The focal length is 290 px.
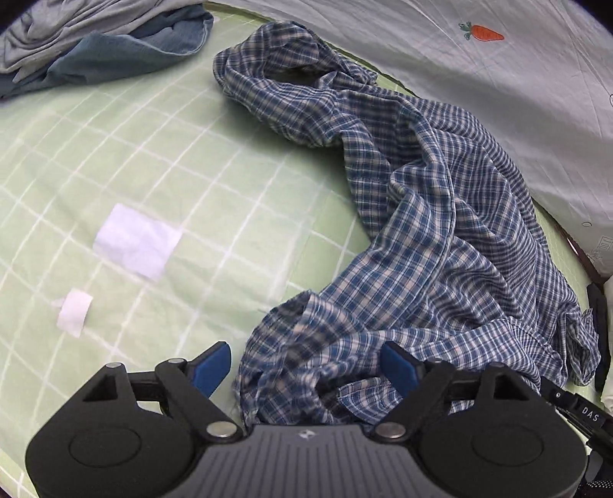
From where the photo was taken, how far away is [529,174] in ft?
1.311

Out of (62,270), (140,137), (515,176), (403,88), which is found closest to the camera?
(62,270)

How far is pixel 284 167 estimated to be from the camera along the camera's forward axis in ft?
0.748

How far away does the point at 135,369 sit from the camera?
0.470 feet

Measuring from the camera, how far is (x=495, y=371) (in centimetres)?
8.1

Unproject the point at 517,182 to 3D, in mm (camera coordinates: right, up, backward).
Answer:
(320, 144, -330)

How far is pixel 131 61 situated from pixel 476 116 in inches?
20.22

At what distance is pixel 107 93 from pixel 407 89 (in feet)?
1.413

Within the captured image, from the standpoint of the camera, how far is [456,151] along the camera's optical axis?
0.266m

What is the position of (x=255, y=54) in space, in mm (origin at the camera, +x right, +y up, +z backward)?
(-41, 180, -177)

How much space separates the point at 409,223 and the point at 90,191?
0.237 m

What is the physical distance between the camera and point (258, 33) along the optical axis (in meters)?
0.162

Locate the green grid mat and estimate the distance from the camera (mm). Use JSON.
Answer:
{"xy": [161, 161], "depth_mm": 192}

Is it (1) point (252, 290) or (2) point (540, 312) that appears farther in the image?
(2) point (540, 312)

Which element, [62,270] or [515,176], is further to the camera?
[515,176]

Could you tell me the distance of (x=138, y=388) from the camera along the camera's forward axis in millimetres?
82

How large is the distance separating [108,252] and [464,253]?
0.878ft

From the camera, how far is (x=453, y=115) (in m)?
0.289
